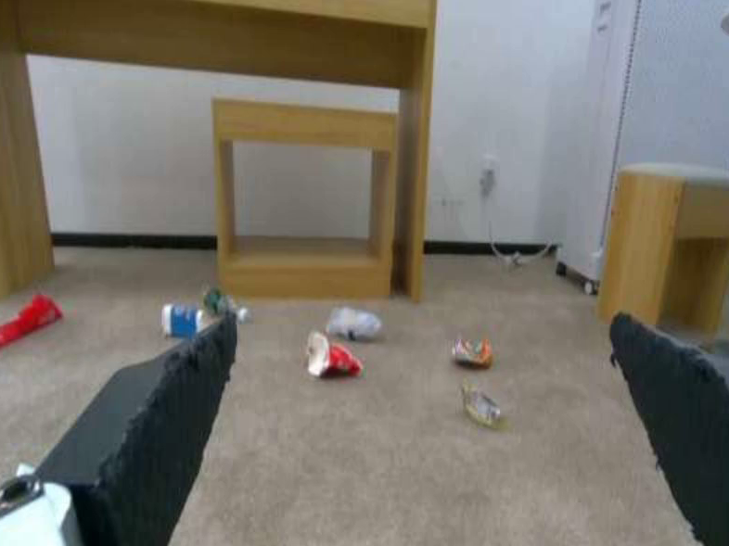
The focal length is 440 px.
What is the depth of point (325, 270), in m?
1.498
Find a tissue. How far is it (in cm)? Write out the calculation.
Pixel: (351, 323)
Opposite edges: (328, 319), (381, 330)
Span in pixels = sqrt((381 - 328)**2 + (330 - 319)**2) = 54 px
Physical span ~ 15.3 cm
Depth = focal length * physical span / span in pixels = 440 * 15.3 / 54 = 124.7 cm
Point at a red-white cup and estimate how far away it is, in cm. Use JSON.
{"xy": [331, 355], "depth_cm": 103.7}
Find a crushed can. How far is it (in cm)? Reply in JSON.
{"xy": [472, 352], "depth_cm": 113.9}
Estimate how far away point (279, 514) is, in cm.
68.9
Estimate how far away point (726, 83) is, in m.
1.671
